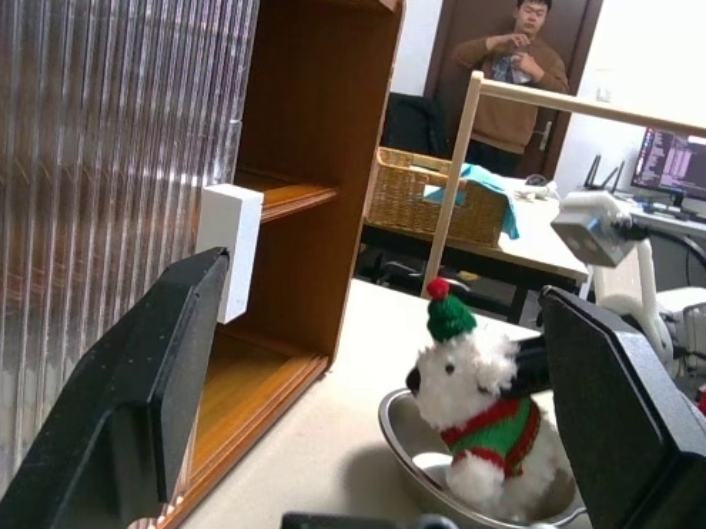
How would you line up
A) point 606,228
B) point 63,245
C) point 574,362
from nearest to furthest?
point 574,362 → point 63,245 → point 606,228

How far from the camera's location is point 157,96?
0.678 ft

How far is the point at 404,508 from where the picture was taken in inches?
14.65

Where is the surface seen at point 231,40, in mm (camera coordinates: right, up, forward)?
(-53, 98, 240)

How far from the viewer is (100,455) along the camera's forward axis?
0.216ft

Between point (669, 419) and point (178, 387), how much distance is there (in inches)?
2.57

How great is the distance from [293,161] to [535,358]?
0.247 meters

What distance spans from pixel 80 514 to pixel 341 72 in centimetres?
41.3

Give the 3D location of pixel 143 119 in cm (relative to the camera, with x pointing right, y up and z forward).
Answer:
(-7.7, 5.4, 20.3)

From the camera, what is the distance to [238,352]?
500mm

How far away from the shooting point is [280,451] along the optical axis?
408mm

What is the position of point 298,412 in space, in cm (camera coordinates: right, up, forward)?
(-4.4, -12.0, 45.9)

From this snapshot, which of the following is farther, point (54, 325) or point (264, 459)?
point (264, 459)

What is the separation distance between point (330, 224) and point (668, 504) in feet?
1.351

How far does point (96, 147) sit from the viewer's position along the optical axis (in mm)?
186

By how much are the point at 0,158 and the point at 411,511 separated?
0.319m

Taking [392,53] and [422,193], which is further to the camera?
[422,193]

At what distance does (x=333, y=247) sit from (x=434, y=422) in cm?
17.5

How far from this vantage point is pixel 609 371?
8.5 cm

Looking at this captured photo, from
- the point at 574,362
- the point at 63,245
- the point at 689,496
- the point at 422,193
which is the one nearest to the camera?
the point at 689,496

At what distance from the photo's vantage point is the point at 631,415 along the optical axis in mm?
79

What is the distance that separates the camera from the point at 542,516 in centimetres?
36.4

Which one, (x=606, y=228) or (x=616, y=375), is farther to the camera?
(x=606, y=228)
